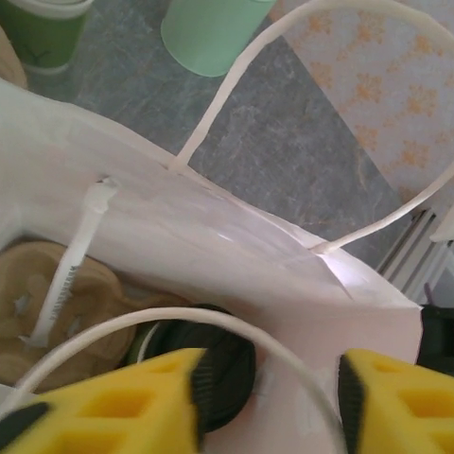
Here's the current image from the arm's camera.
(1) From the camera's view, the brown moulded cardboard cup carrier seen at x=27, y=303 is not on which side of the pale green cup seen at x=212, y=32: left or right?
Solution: right
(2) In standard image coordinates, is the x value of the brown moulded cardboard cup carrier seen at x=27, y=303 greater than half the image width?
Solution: no
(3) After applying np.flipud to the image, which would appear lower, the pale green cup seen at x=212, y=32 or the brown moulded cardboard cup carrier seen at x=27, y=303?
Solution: the pale green cup
